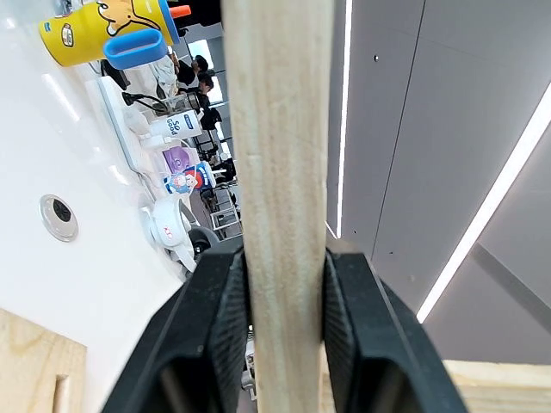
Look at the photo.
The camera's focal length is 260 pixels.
depth reading for point [187, 285]	0.07 m
greater camera distance (point [27, 24], point [275, 124])	point [27, 24]
point [46, 269] depth value	0.27 m
larger camera distance point [157, 164] or point [282, 360]	point [157, 164]
point [187, 285] distance from point [27, 24]	0.56 m
point [314, 191] distance to camera	0.07 m
